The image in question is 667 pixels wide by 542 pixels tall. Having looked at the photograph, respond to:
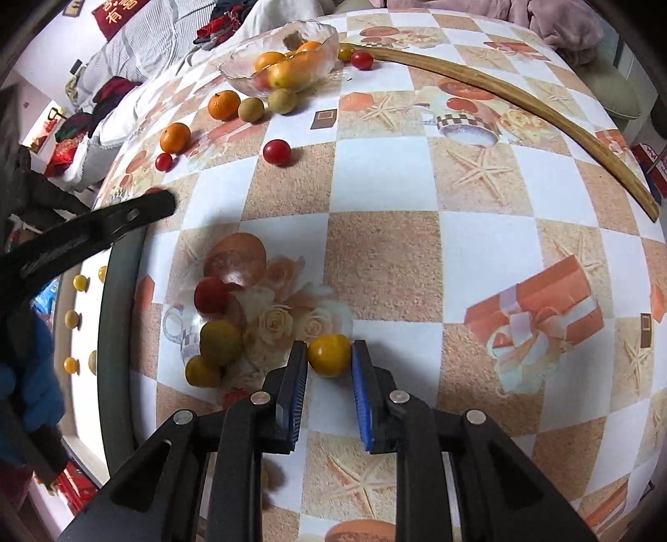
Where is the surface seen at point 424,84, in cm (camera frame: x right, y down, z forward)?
(8.6, -17.8, 16.4)

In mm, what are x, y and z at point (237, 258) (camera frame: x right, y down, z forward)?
(-61, -17, 165)

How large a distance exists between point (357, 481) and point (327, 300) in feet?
0.345

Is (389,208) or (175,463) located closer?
(175,463)

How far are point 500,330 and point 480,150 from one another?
0.395 feet

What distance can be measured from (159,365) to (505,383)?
235 mm

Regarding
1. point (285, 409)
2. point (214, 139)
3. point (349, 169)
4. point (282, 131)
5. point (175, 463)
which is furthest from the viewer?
point (214, 139)

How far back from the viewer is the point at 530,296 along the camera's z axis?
4.27 inches

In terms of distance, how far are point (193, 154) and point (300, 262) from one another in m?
0.193

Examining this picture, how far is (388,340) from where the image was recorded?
0.126m

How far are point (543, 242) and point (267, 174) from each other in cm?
19.6

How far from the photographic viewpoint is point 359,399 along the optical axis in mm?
82

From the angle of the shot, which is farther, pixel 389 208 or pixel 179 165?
pixel 179 165

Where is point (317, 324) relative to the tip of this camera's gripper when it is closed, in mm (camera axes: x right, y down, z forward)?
(-7, -15, 10)

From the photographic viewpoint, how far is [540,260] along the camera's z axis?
0.110 m

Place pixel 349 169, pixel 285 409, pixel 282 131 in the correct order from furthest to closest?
pixel 282 131
pixel 349 169
pixel 285 409

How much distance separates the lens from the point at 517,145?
0.129 m

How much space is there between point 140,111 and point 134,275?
49.0cm

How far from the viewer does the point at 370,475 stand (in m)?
0.109

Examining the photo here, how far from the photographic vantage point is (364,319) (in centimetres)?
13.2

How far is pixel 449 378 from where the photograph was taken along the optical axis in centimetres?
11.2

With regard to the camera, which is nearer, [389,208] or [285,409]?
[285,409]

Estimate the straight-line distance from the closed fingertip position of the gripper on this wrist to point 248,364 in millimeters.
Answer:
52

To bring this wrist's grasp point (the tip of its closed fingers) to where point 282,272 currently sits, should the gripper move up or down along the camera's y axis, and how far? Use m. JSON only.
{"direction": "up", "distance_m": 0.044}

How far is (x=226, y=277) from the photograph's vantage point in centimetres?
16.4

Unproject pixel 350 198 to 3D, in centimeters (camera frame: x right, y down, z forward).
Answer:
(1.5, -5.3, 15.3)

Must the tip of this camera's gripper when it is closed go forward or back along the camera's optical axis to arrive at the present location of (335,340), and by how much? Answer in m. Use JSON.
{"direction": "back", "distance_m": 0.018}
